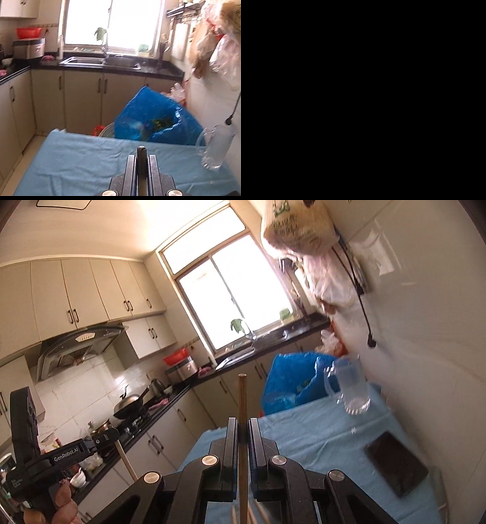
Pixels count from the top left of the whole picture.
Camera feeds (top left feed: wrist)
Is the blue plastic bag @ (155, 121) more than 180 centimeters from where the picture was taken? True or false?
False

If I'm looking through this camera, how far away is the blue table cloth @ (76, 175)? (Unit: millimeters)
Approximately 470 millimeters.

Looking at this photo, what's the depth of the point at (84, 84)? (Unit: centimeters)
It's 155.6 centimeters away.

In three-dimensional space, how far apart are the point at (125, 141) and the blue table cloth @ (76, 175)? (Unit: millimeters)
~253 millimeters

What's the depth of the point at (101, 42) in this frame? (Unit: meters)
I'd estimate 1.782 meters.

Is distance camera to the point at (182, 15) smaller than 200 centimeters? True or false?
True

